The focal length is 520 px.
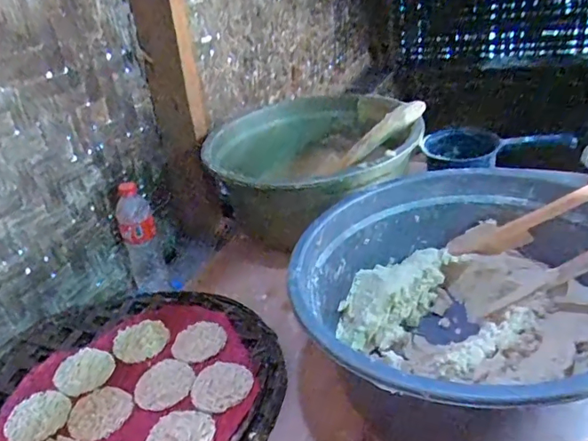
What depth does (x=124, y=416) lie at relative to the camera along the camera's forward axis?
0.66 m

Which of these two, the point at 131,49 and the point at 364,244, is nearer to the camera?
the point at 364,244

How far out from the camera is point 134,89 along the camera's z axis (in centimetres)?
103.8

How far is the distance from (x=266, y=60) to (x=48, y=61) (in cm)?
69.9

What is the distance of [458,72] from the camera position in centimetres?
211.2

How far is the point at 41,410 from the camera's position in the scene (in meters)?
0.69

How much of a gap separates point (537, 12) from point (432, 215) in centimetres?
139.7

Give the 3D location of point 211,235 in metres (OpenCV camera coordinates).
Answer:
(-0.198, 0.035, 1.244)

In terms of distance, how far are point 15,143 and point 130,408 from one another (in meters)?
0.47

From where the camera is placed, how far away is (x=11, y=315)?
2.844ft

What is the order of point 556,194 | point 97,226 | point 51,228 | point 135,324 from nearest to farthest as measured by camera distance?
point 556,194
point 135,324
point 51,228
point 97,226

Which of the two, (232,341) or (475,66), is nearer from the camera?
(232,341)

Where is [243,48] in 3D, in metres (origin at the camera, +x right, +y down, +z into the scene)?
(-0.128, -0.440, 1.324)

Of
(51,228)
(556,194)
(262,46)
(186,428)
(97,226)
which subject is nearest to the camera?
(186,428)

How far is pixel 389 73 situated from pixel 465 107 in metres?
0.37

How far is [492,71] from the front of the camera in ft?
6.61

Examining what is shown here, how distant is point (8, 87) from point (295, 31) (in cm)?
93.8

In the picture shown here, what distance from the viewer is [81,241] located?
0.98 m

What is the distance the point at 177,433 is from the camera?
621mm

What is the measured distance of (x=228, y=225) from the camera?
1.25 m

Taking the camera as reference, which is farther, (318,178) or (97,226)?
(97,226)

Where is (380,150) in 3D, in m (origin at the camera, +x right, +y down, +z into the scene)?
(0.172, -0.138, 1.027)

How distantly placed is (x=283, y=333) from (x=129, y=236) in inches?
16.31
